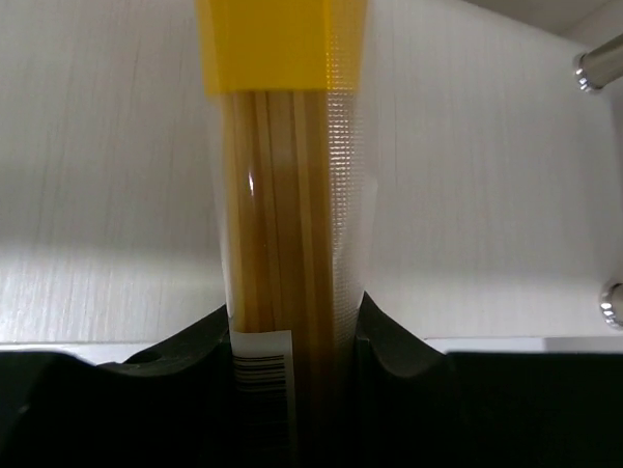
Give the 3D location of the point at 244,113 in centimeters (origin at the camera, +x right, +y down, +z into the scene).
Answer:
(-1.2, -2.2, 7.4)

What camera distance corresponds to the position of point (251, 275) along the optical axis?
7.9 centimetres

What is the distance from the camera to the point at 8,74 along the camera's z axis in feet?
0.492

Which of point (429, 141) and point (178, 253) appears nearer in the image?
point (178, 253)

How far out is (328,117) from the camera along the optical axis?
0.076 meters

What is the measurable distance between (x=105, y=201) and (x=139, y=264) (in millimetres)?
27

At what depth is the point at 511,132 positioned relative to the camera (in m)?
0.237

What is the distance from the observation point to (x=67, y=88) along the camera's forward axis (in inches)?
6.16

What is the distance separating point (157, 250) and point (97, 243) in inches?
0.81

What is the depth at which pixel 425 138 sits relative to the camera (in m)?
0.213

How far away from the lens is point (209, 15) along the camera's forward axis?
0.237 ft

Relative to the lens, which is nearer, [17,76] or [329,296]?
[329,296]

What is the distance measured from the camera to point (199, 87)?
0.577 ft

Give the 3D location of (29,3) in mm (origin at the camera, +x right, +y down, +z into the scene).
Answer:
(-109, -89, 158)

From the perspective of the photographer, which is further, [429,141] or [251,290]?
[429,141]

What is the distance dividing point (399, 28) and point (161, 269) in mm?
176
